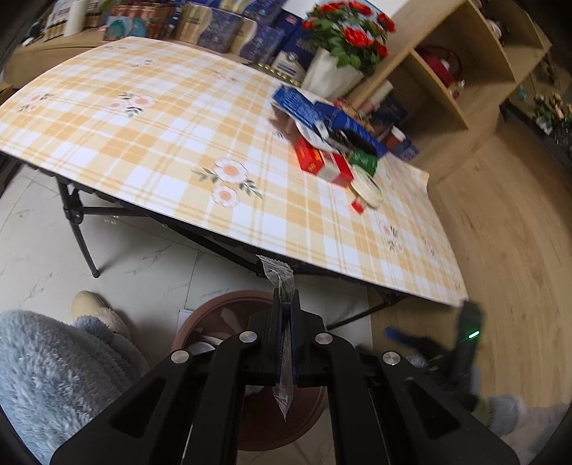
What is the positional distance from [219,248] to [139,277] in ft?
1.264

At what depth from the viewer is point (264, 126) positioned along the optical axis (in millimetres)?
312

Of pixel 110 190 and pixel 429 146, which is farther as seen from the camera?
pixel 429 146

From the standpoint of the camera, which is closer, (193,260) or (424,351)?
(424,351)

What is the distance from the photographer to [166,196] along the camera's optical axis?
166 mm

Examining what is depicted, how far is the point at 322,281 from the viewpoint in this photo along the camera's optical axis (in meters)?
0.892

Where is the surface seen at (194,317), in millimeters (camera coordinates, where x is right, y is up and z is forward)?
(-122, -108, 269)

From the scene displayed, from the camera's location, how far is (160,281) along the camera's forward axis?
56.1 cm

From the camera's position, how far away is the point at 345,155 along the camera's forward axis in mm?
395

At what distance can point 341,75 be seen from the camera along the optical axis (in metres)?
0.516

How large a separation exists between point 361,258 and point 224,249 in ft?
0.684

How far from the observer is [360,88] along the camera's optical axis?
0.566 meters

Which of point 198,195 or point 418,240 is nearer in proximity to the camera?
point 198,195

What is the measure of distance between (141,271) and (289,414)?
21.11 inches

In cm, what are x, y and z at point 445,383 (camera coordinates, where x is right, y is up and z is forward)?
(15.4, -13.9, 13.2)

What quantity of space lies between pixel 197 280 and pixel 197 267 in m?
0.045

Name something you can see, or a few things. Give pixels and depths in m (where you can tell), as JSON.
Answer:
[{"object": "beige slipper", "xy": [96, 311]}, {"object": "red box", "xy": [314, 159], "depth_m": 0.283}, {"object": "folding table", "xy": [143, 117], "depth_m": 0.194}, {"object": "bin", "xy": [200, 322], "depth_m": 0.284}, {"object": "tape roll", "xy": [366, 189], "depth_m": 0.327}, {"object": "clear wrapper", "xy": [280, 282]}]

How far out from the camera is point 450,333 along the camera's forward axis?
0.554 m
